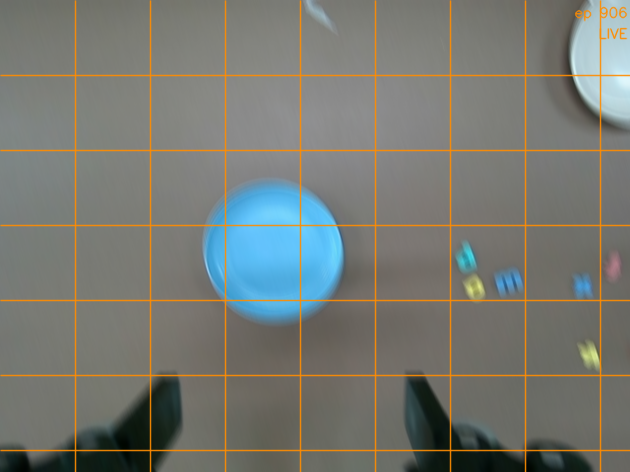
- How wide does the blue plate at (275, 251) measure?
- 19.8 centimetres.
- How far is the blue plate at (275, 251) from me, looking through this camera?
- 56.1 centimetres.
